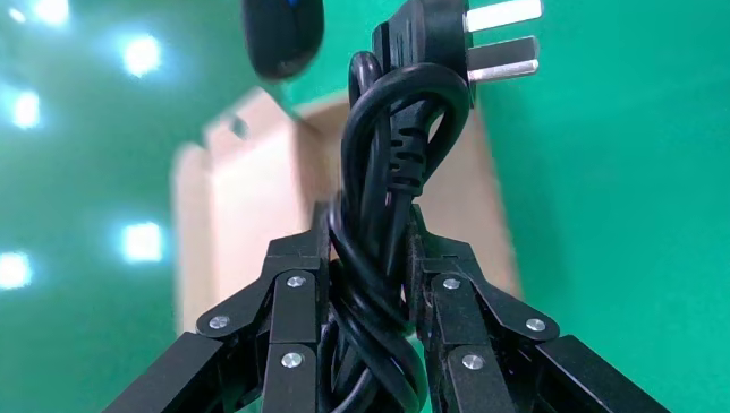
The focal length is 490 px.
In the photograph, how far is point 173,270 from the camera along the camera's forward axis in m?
0.597

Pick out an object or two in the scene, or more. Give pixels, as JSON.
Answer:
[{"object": "bundled power cord", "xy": [381, 183]}]

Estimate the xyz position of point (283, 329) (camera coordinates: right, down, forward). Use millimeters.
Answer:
(-17, 25, 100)

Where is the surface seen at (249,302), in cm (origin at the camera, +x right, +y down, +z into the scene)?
(-2.7, 2.2, 11.2)

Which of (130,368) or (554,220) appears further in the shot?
(130,368)

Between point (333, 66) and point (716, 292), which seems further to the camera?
point (333, 66)

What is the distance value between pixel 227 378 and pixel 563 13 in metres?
0.495

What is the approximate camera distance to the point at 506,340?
10.9 cm

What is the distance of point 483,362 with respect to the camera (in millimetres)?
93

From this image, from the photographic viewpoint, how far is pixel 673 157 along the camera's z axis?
16.96 inches

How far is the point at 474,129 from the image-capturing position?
0.495 meters

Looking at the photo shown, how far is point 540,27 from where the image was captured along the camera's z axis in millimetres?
491

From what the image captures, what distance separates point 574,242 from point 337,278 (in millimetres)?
360

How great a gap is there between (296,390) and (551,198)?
418mm

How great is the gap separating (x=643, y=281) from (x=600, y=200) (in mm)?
76

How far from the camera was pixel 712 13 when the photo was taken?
441mm

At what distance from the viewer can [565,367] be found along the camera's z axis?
95mm
